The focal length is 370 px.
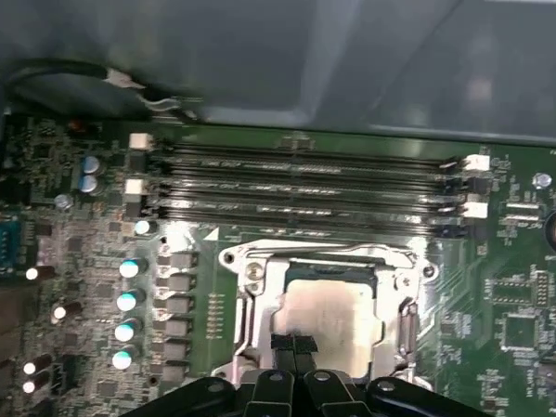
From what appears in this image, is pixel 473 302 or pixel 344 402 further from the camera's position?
pixel 473 302

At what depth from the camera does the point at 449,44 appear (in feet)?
0.32

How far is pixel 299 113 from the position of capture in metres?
0.17

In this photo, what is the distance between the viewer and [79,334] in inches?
6.81

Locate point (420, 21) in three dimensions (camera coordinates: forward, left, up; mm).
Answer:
(87, -34, 44)

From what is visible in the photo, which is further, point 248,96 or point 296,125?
point 296,125

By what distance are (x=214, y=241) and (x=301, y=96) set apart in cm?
7.8

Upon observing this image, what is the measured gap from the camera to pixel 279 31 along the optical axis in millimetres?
99

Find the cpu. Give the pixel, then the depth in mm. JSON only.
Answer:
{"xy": [331, 312], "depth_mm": 167}

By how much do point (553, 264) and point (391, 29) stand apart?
0.15 m

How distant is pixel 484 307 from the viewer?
176 millimetres

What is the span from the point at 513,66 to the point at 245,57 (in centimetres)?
7.9

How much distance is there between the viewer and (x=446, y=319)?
17.5 centimetres

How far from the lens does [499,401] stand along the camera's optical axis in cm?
17.3

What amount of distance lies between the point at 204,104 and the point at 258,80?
0.04 metres

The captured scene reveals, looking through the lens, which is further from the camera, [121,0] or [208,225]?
[208,225]

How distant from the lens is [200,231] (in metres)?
0.18

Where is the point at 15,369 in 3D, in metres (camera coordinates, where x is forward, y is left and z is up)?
(0.169, 0.125, -0.076)
